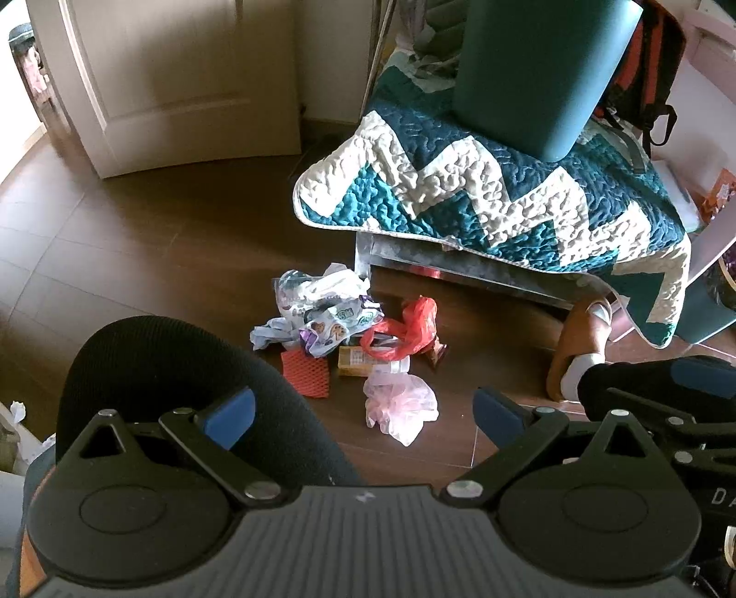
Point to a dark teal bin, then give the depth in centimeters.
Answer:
(538, 74), 32.6 centimeters

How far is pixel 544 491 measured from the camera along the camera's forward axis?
0.181 feet

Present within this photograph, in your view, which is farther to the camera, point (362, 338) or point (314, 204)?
point (362, 338)

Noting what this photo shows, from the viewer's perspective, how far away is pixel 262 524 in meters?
0.050

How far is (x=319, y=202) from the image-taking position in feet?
1.654

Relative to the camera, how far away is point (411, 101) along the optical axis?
488mm

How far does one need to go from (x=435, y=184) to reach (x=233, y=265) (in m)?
0.530

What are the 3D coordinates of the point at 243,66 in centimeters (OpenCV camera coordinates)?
(-32.2, -63.8, 70.1)

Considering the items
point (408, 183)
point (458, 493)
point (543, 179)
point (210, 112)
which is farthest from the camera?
point (210, 112)

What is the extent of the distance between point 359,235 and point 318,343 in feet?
0.712

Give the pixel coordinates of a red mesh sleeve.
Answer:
(305, 373)

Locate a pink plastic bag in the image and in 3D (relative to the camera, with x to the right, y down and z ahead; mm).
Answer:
(397,405), at (56, 167, 577)

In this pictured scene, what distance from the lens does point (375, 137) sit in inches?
17.02

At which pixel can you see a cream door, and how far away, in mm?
(183, 83), 708 mm

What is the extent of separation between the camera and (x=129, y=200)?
0.887m

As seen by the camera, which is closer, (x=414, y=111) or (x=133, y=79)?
(x=414, y=111)

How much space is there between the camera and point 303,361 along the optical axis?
638 mm

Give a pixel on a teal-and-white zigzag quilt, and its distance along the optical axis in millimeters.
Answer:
(506,183), 437 millimeters

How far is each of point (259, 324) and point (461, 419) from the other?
462 mm

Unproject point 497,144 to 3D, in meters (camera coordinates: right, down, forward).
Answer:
(0.196, -0.244, 0.444)

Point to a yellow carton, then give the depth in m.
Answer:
[356, 361], 0.636 m

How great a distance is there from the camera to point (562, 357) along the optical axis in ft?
2.135

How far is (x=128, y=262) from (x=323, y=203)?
2.114 ft
